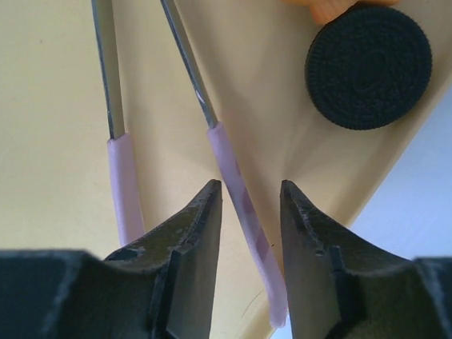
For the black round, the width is 4.6 cm.
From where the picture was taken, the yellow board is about 16.2 cm away.
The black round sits 12.7 cm from the camera.
